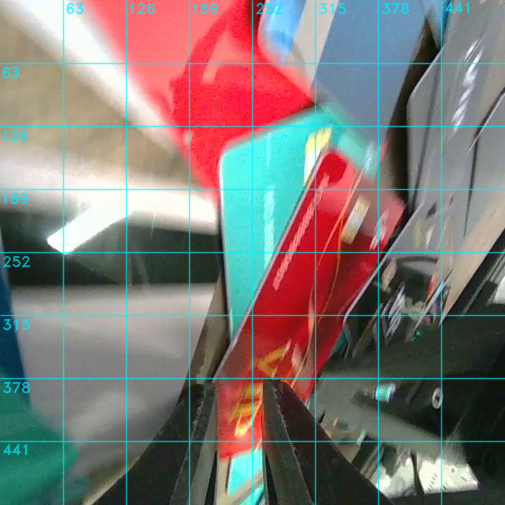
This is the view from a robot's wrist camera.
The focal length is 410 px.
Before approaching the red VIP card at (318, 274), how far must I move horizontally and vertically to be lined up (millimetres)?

right 21 mm and up 21 mm

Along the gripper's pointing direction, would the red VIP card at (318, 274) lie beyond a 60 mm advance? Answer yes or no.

no

